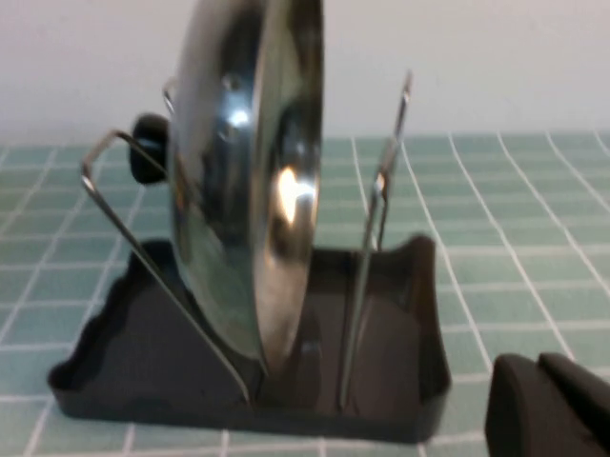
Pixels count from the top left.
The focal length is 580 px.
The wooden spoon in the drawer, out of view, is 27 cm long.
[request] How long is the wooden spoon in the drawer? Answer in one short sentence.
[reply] The wooden spoon is 27 cm long.
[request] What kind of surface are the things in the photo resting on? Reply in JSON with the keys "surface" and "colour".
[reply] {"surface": "tiles", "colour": "green"}
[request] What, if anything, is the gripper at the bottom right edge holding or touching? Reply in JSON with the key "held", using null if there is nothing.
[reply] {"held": null}
[request] Along the viewing direction, how far away is the lid located at (253, 190), in mm? Answer in a sentence.
[reply] The lid located at (253, 190) lies at roughly 178mm from the camera.
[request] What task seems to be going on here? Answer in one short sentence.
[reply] A pot lid seems to be being placed on or taken from a holder.
